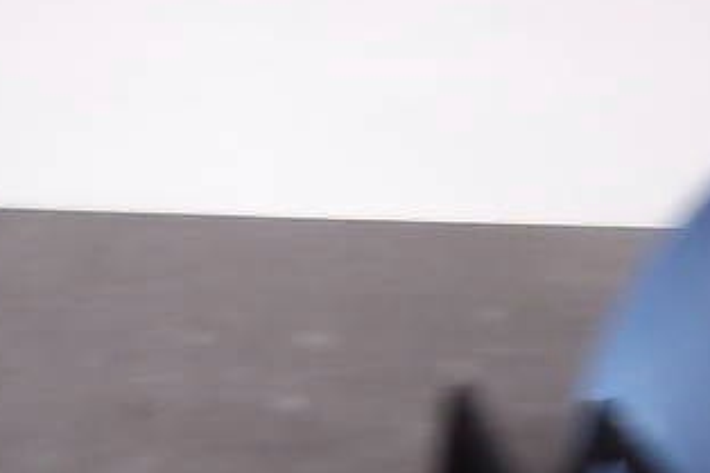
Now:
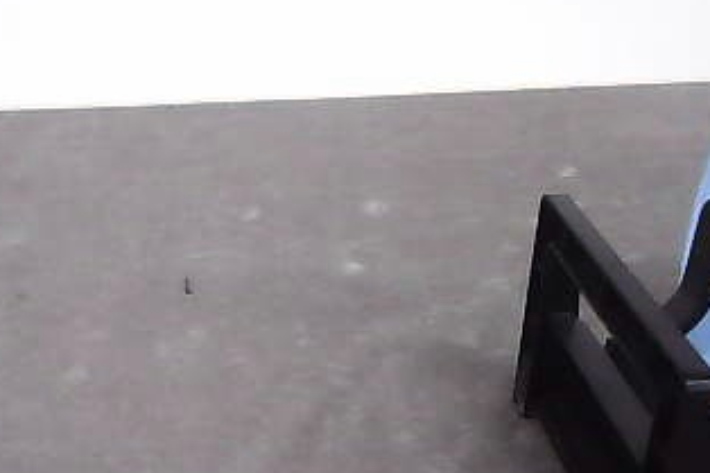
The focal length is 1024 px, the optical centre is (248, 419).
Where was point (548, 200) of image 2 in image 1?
[463, 385]
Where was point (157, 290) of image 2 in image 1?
[111, 414]
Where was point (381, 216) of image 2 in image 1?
[319, 350]
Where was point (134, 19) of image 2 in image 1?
[105, 135]
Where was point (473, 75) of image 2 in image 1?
[416, 210]
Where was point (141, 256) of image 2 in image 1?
[98, 377]
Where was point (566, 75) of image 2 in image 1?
[500, 216]
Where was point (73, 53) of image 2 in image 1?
[45, 161]
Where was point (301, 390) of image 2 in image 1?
out of view
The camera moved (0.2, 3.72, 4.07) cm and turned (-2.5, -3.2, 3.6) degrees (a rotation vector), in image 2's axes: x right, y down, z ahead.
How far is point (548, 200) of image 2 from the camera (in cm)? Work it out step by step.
Same point in image 1: (463, 385)
Lens distortion: small
With the camera's turn undone = (463, 385) rotated by (2.5, 3.2, -3.6) degrees = (520, 324)
Shift in y = 324 - 200 = 124 px
Pixels from centre = 324 - 419 = -95 px
Depth = (focal length * move down - pixels from centre * move ahead) / shift = (1024 * 3.72 - (-95) * 4.07) / 124 = (3809.28 - (-386.65)) / 124 = 4195.93 / 124 = 33.8 cm
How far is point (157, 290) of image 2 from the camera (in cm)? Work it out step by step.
Same point in image 1: (111, 414)
Lens distortion: small
With the camera's turn undone = (111, 414) rotated by (2.5, 3.2, -3.6) degrees = (167, 376)
Shift in y = 376 - 290 = 86 px
Pixels from centre = 376 - 419 = -43 px
Depth = (focal length * move down - pixels from centre * move ahead) / shift = (1024 * 3.72 - (-43) * 4.07) / 86 = (3809.28 - (-175.01)) / 86 = 3984.29 / 86 = 46.3 cm
